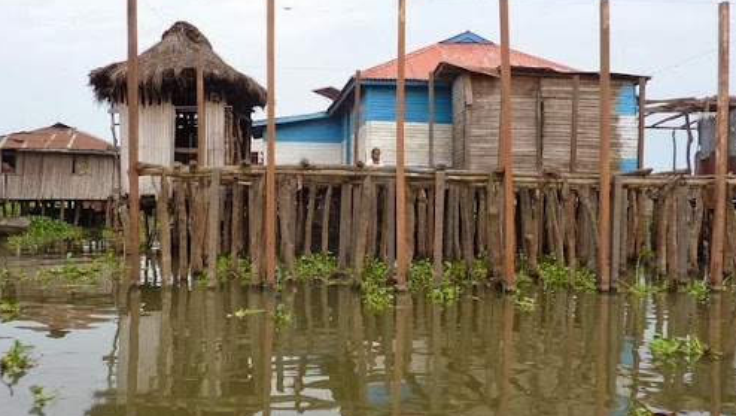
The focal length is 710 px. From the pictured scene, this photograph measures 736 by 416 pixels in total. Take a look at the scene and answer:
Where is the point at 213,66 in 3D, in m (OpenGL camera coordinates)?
(-3.78, 3.46, -17.53)

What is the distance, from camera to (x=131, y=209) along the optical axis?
10689mm

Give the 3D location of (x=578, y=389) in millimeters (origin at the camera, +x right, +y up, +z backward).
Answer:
(1678, -1448, -5690)

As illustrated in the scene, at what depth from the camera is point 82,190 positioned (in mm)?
29353

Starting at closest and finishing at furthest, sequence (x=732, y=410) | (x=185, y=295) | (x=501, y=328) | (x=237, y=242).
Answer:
1. (x=732, y=410)
2. (x=501, y=328)
3. (x=185, y=295)
4. (x=237, y=242)

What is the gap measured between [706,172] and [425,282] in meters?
10.3

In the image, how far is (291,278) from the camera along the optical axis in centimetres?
1174

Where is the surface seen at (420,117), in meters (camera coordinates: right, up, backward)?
(1.34, 2.30, -18.18)

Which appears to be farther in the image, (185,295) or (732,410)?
(185,295)

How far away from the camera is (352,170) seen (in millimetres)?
11479

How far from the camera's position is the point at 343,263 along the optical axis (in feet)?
40.1

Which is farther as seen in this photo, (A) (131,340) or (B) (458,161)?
(B) (458,161)

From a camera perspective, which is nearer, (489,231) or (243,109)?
(489,231)

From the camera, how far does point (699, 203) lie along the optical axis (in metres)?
13.1

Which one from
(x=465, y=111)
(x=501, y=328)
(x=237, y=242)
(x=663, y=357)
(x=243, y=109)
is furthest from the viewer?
(x=243, y=109)

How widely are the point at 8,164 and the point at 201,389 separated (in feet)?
89.8

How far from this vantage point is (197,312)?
9.08m

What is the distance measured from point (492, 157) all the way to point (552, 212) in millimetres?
4567

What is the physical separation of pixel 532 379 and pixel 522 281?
624 centimetres

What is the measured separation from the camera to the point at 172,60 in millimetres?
17242

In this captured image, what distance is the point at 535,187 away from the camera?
40.2 feet

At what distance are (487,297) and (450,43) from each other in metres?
13.2

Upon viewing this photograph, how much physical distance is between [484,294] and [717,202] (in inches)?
152
